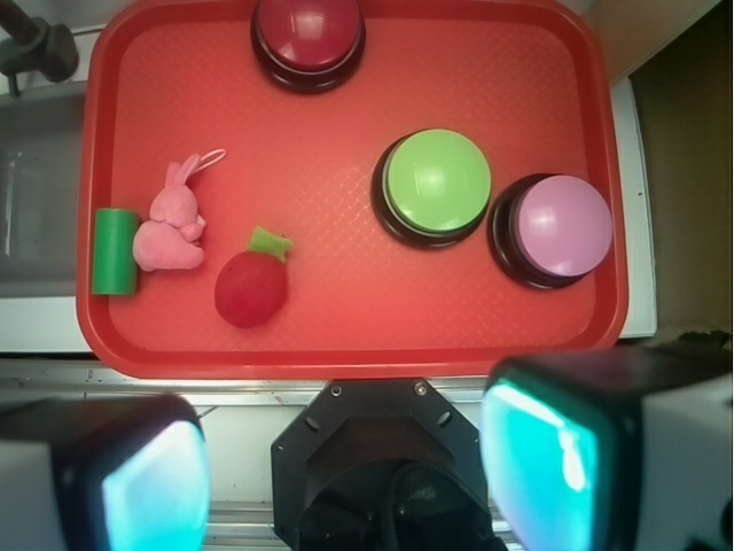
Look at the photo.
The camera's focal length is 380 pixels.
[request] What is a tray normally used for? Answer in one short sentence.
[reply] A tray is normally used for carrying or holding items.
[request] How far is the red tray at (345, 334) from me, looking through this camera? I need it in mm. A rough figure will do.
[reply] ~284 mm
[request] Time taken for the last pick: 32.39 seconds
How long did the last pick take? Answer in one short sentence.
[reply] The last pick took 32.39 seconds.
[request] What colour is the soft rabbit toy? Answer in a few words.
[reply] It is pink.
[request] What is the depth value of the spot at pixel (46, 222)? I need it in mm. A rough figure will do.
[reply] ~282 mm
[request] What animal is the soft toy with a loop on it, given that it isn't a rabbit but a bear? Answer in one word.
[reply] Rabbit
